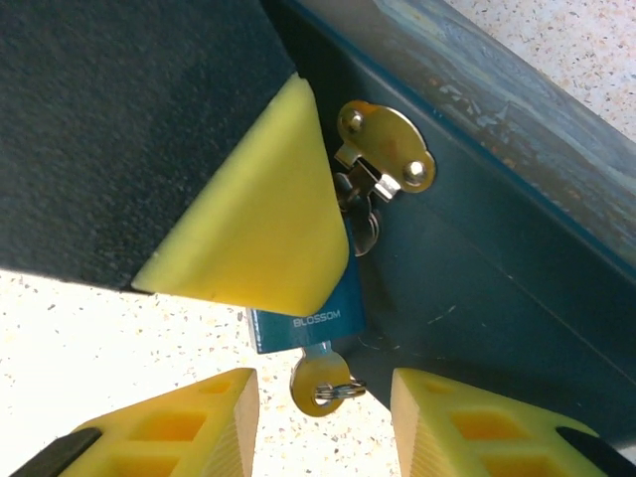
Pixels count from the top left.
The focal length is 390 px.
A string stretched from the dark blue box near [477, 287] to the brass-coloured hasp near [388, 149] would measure 33 millimetres.
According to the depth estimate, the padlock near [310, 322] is 77 millimetres from the camera.
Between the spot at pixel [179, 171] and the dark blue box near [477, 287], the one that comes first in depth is the spot at pixel [179, 171].
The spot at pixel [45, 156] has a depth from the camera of 40 millimetres.
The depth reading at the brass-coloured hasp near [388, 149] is 72 millimetres.
